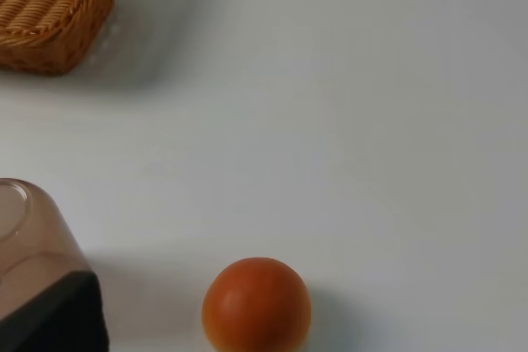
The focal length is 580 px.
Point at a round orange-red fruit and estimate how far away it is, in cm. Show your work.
Location: (258, 307)
Edge pixels: (201, 313), (310, 313)
Size in pixels = 310 - 201 = 109 px
True size ≈ 6.4 cm
Depth = focal length × true size / size in pixels = 580 × 6.4 / 109 = 34.1 cm
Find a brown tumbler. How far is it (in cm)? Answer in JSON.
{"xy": [24, 234], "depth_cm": 31.8}
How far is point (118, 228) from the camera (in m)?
0.431
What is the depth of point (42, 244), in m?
0.328
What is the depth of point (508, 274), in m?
0.417
